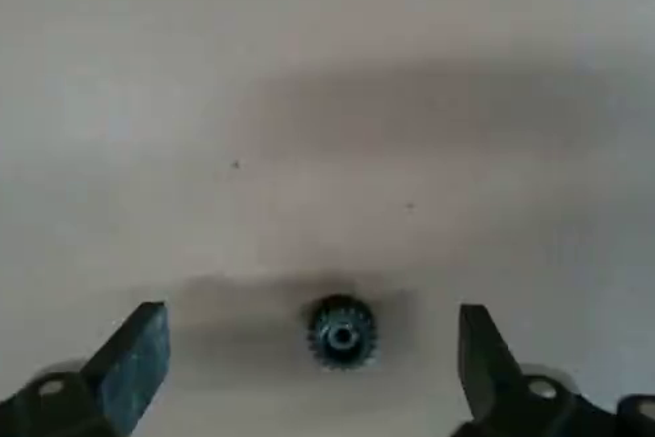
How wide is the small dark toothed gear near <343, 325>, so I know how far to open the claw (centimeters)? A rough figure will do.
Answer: 2
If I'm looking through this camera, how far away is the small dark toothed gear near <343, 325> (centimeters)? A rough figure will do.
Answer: 16
